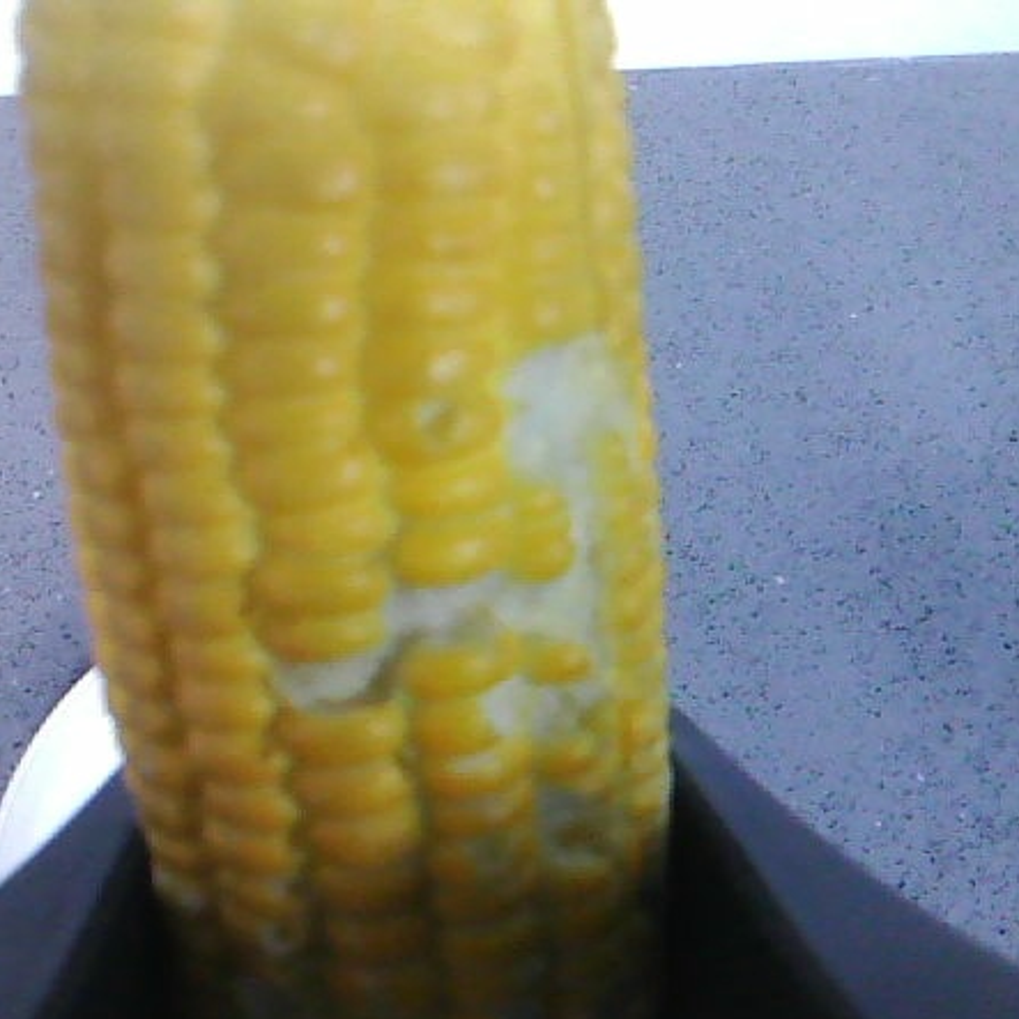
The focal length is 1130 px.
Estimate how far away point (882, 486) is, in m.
0.450
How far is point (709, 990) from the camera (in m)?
0.090
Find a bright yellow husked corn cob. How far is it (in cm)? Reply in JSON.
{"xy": [339, 263], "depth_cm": 7.4}
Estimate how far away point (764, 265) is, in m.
0.496
